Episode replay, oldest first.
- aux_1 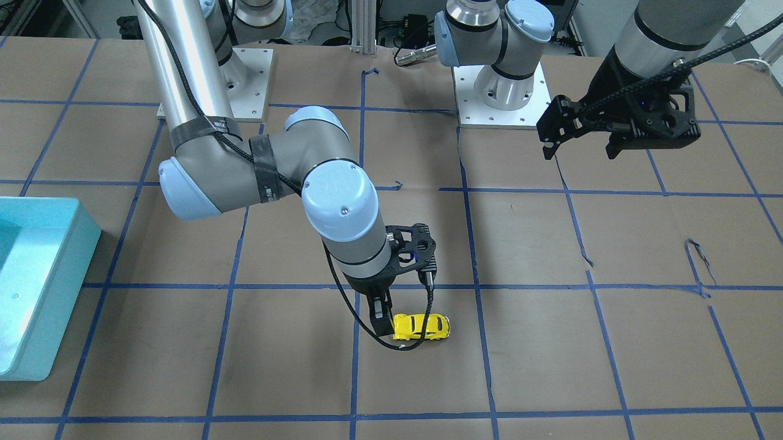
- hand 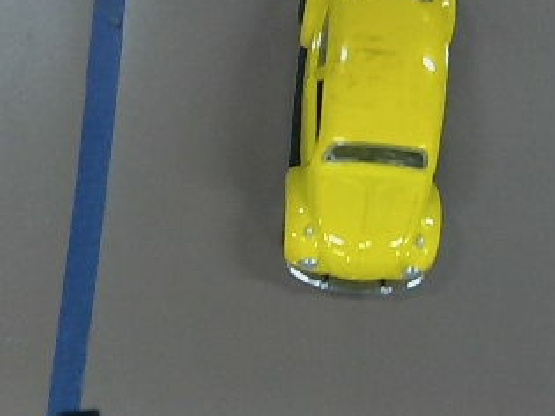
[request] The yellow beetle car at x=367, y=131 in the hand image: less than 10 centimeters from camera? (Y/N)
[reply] N
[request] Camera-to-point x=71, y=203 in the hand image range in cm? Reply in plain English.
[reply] Estimated at 26.6 centimeters.
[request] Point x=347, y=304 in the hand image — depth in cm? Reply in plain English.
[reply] 27.1 centimeters or so.
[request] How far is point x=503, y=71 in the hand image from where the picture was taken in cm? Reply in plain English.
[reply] Looks like 26.9 centimeters.
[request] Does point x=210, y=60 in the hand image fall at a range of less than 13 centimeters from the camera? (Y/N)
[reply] N
